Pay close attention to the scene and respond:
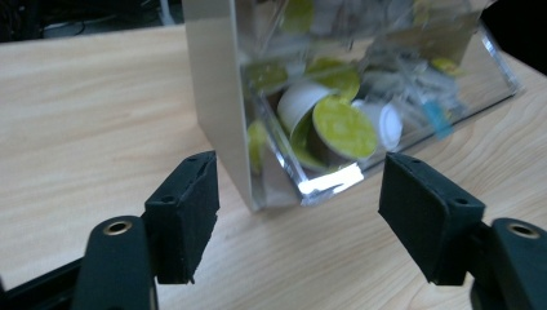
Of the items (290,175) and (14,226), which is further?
(14,226)

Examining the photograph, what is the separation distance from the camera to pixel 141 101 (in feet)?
1.027

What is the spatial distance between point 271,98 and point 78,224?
0.591ft

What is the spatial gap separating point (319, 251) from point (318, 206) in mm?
42

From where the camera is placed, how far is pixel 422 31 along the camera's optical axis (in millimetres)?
261

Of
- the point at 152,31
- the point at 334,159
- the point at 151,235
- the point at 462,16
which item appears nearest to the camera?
the point at 151,235

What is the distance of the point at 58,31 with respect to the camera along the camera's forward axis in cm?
146.4

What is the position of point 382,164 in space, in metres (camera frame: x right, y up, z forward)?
(0.073, -0.007, 0.186)

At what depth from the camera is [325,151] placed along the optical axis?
18.6 cm

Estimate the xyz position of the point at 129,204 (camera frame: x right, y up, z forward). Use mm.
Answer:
(-120, -42, 234)

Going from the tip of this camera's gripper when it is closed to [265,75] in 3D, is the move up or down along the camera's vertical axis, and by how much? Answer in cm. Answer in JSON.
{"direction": "up", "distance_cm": 5.7}

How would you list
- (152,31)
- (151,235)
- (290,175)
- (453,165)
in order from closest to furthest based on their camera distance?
1. (151,235)
2. (290,175)
3. (453,165)
4. (152,31)

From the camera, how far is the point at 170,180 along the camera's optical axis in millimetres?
81

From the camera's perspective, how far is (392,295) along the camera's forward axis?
0.215m

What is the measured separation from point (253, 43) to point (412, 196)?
0.119 m

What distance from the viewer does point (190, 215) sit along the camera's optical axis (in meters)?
0.075

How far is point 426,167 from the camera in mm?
86

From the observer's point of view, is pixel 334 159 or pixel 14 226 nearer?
pixel 334 159

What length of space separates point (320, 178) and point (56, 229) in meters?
0.205

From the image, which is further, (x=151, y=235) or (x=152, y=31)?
(x=152, y=31)

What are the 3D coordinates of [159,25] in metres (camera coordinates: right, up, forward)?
(-0.655, 0.750, 1.610)

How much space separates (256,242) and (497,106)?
0.823 ft

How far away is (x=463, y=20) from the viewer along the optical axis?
0.892 feet

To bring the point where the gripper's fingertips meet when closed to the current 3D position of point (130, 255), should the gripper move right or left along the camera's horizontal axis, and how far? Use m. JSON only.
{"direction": "left", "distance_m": 0.039}

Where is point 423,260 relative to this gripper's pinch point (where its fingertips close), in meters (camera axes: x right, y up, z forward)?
(0.031, -0.023, -0.035)

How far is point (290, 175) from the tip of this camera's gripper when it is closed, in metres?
0.048

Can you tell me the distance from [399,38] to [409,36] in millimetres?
10
